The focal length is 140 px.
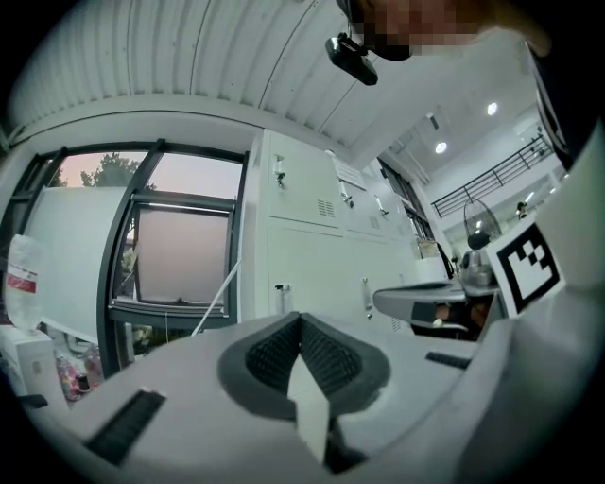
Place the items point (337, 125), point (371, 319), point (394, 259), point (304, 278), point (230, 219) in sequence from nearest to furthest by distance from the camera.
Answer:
1. point (304, 278)
2. point (371, 319)
3. point (394, 259)
4. point (230, 219)
5. point (337, 125)

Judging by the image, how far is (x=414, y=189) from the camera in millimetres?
4624

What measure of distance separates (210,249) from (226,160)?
938mm

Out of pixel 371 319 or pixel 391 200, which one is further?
pixel 391 200

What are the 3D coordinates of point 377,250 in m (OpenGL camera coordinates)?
(0.316, -0.032, -0.555)

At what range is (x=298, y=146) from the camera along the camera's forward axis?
1.825 feet

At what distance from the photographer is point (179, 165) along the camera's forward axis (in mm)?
1002

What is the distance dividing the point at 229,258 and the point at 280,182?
70.5 cm

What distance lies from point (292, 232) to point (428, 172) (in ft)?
23.165

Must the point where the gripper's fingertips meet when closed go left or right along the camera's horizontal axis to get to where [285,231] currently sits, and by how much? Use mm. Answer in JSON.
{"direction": "left", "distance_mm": 51}

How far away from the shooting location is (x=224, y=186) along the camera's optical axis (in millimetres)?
1149

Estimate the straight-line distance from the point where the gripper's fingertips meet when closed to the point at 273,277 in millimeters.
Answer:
223

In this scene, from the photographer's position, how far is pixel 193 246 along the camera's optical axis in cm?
92.0

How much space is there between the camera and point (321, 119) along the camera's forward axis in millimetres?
1289

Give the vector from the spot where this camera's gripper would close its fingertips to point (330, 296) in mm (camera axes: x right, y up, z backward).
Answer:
(69, -93, -259)

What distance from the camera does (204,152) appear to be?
112.3cm

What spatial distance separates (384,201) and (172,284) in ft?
5.020

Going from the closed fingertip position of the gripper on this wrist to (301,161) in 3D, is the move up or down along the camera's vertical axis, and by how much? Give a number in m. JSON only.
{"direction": "up", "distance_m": 0.377}

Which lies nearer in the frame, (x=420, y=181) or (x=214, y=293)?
(x=214, y=293)

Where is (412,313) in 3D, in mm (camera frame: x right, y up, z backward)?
(105, -67, -107)

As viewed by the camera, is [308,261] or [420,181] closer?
[308,261]

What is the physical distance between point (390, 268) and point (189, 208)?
1.372m

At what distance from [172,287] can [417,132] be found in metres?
6.111

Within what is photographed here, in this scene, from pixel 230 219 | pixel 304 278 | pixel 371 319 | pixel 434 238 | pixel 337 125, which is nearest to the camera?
pixel 304 278

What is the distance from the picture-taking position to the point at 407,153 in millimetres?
3604

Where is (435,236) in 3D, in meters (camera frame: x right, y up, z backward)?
(4.603, 0.194, -3.883)

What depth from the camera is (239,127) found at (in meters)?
1.029
